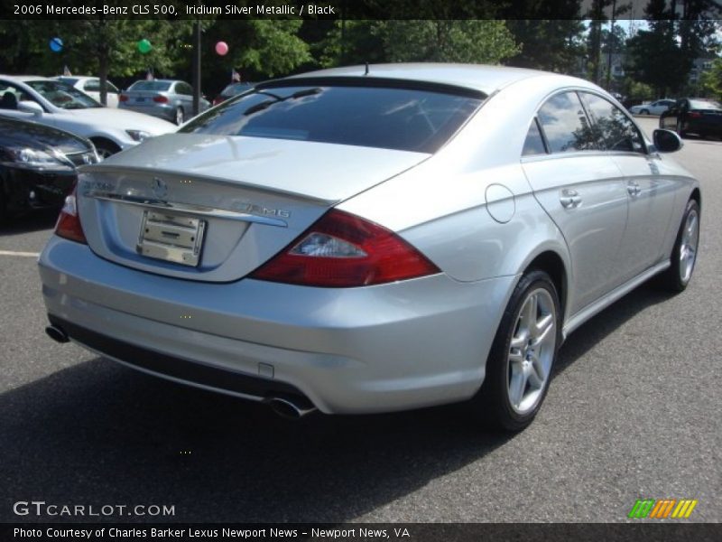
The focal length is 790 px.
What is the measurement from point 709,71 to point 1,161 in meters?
65.4

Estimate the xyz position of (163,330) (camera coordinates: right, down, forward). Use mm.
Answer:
(-699, 210, 2814)

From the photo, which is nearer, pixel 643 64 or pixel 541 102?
pixel 541 102

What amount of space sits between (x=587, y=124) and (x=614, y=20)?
6974 centimetres

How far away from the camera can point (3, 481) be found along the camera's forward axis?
9.36ft

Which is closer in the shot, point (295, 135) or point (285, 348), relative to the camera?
point (285, 348)

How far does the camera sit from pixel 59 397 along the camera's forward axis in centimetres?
362

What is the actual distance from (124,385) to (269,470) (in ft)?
3.69

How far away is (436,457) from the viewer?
3.17 meters

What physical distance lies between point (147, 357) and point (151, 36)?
20.0m

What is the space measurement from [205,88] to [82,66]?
26492 mm

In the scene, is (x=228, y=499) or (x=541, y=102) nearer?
(x=228, y=499)

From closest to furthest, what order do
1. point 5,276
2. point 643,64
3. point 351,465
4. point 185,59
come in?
point 351,465 → point 5,276 → point 185,59 → point 643,64

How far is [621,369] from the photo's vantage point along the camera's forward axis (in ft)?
13.8

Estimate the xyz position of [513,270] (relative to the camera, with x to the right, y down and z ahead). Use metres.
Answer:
(0.60, 0.00, 3.10)

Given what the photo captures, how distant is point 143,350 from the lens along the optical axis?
289cm

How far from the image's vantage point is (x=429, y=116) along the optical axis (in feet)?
11.1

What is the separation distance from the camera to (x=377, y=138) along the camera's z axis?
3256mm

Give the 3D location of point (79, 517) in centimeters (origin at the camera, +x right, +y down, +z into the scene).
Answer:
(-94, 82, 265)

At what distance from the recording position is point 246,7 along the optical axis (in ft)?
115

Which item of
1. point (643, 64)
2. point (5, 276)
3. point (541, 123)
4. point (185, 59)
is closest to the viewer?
point (541, 123)

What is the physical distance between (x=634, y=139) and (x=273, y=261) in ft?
9.89

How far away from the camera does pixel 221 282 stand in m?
2.74
